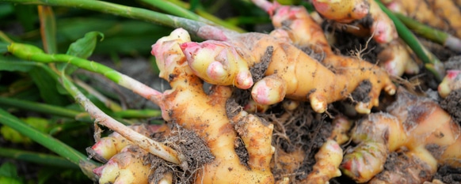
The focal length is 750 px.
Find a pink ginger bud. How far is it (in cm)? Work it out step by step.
Pixel: (218, 63)
Edges: (180, 46), (252, 79)
Apparent size = sqrt((252 - 180)**2 + (79 - 46)**2) = 79 px
Real size ~ 4.4 cm
Depth = focal length * real size / apparent size = 750 * 4.4 / 79 = 41.8 cm
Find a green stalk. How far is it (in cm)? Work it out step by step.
Pixel: (84, 65)
Edges: (9, 44), (160, 93)
Apparent size = sqrt((160 - 9)**2 + (93 - 44)**2) = 159 px
Real size ~ 9.7 cm
Depth = focal length * real size / apparent size = 750 * 9.7 / 159 = 45.8 cm
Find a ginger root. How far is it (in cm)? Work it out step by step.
Pixel: (287, 69)
Edges: (182, 49), (394, 90)
Apparent size = sqrt((394 - 182)**2 + (90 - 49)**2) = 216 px
Real size ~ 13.1 cm
Depth = focal length * real size / apparent size = 750 * 13.1 / 216 = 45.5 cm
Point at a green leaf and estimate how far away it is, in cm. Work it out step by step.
Pixel: (81, 50)
Edges: (60, 90), (98, 31)
Apparent size = sqrt((98 - 60)**2 + (90 - 31)**2) = 70 px
Real size ~ 4.6 cm
Depth = focal length * real size / apparent size = 750 * 4.6 / 70 = 49.3 cm
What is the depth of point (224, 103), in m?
0.447
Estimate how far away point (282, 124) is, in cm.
47.2
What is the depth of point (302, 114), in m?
0.481
